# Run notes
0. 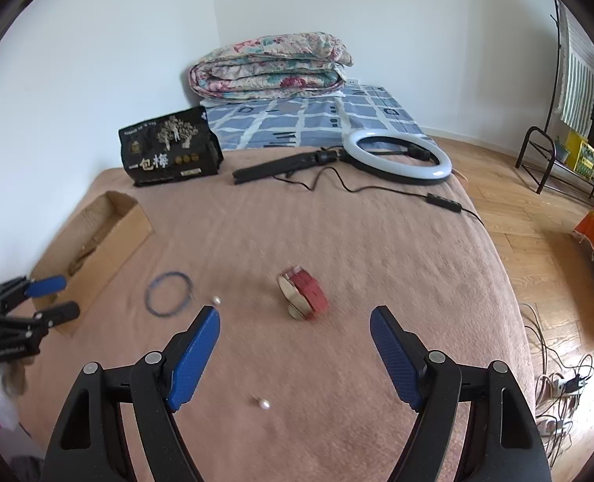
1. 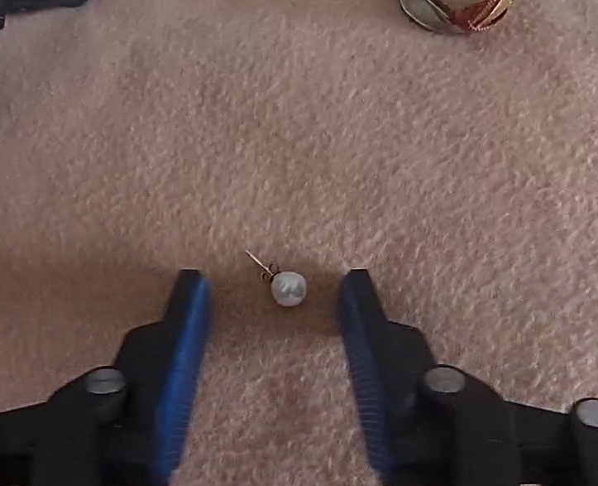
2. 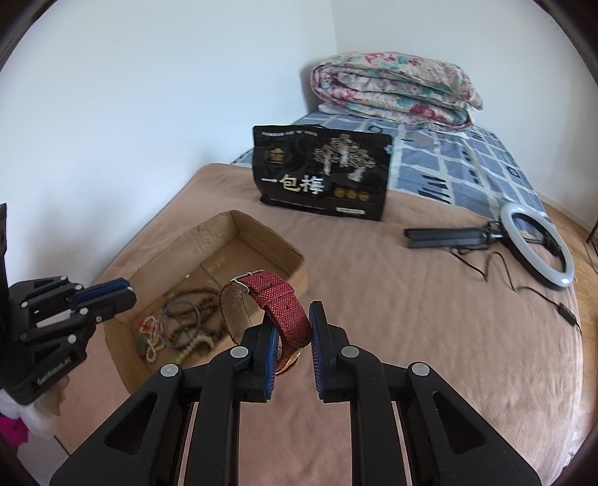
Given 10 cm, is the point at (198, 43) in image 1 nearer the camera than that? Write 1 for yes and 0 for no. 0
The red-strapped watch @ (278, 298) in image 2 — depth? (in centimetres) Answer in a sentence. I'd say 10.2 cm.
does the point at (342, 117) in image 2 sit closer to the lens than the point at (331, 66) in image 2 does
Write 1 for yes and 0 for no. 0
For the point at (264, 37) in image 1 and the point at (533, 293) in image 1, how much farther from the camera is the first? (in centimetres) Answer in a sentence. The point at (264, 37) in image 1 sits 3.5 cm further back.
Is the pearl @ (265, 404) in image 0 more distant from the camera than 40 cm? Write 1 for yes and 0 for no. 0
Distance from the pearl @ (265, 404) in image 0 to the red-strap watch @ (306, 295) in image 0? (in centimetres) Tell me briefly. Roughly 11.3 cm in a straight line.
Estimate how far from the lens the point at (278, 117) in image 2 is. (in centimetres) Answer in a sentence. I'd estimate 78.4 cm.
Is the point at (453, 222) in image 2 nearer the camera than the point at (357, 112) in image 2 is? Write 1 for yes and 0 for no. 1
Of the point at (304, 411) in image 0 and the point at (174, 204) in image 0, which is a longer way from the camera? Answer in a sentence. I'd go with the point at (174, 204) in image 0.
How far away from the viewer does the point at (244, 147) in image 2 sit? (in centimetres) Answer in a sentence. I'd estimate 68.7 cm.
